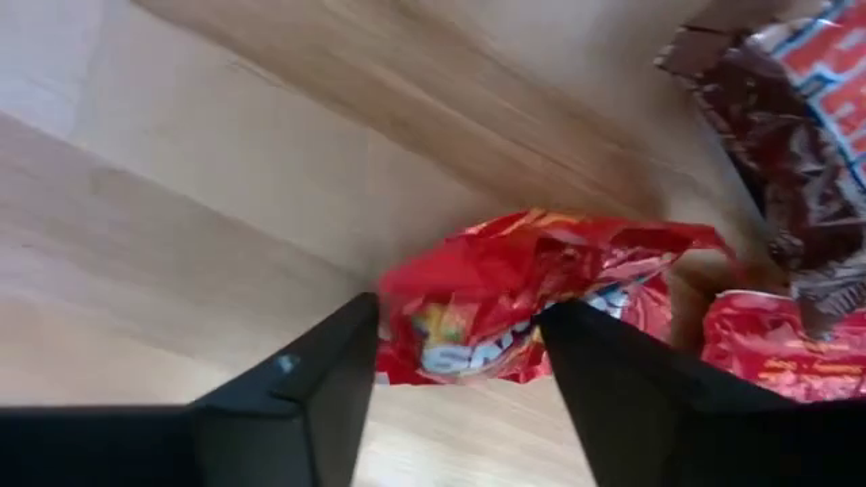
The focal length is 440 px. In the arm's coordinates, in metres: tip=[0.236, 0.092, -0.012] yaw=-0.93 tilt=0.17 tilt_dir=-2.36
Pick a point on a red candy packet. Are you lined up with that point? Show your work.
Red candy packet: at (539, 257)
Where the gripper would land: (474, 317)
Offset right in the picture ≈ 0.011 m
Offset up in the picture ≈ 0.023 m
Picture right, in the arm's axes = (cos(yaw), sin(yaw)) = (cos(-0.93), sin(-0.93)) = (0.598, -0.802)
Picture up, in the arm's axes = (-sin(yaw), cos(yaw)) = (0.802, 0.598)
Move = offset right × picture right + offset up × picture up = 0.011 × (0.598, -0.802) + 0.023 × (0.802, 0.598) = (0.025, 0.005) m
Goal = tip + move = (0.236, 0.092) + (0.025, 0.005) = (0.261, 0.097) m
Distance to move = √(0.025² + 0.005²) = 0.025 m
Lined up (within 0.02 m)? 0.025 ≥ 0.02, so no
